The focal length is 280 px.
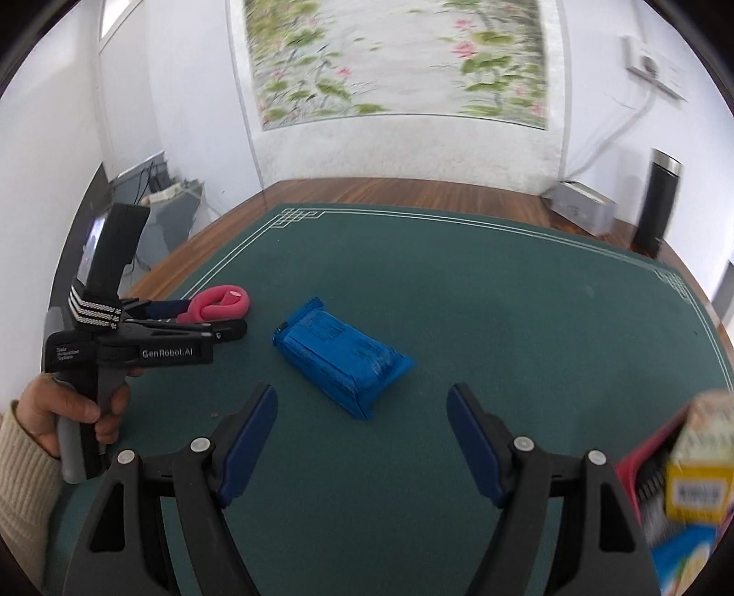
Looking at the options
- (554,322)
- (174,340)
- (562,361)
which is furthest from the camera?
(554,322)

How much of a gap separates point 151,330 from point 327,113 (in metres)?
0.586

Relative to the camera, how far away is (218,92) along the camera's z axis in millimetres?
511

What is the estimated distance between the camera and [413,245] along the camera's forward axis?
325 mm

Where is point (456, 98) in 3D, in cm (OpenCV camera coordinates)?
(18.4, -41.5, 40.5)

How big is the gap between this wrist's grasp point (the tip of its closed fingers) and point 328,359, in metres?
0.057

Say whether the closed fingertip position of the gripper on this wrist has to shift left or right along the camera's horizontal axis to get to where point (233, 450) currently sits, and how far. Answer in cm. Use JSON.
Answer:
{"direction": "left", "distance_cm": 3.8}

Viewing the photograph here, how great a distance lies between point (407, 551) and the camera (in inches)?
4.18

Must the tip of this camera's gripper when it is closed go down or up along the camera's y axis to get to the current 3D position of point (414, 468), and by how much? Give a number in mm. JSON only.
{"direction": "down", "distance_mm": 53}

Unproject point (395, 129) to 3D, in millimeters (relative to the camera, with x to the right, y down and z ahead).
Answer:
(72, -381, 492)

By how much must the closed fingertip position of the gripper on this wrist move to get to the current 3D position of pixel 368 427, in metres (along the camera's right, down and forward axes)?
(0.004, 0.035, 0.037)

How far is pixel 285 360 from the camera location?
214 millimetres

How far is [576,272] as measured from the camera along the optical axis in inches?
10.29

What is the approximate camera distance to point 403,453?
15.1cm

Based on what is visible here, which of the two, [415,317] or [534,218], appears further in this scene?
[534,218]

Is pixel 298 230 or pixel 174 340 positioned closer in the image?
pixel 174 340

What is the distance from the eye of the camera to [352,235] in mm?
357

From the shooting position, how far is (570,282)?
250 mm

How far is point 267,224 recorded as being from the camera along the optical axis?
1.379 feet

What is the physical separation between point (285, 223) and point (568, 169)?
1.821 feet

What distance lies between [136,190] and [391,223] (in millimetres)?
1352

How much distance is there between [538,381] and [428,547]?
5.40 inches

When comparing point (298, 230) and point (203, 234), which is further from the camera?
point (203, 234)

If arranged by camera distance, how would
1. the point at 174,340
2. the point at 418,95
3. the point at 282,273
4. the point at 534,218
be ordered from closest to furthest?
1. the point at 174,340
2. the point at 282,273
3. the point at 534,218
4. the point at 418,95

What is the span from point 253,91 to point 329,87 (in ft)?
0.673

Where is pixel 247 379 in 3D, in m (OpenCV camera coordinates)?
(-0.087, 0.052, 0.201)

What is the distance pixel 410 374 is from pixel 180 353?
0.510ft
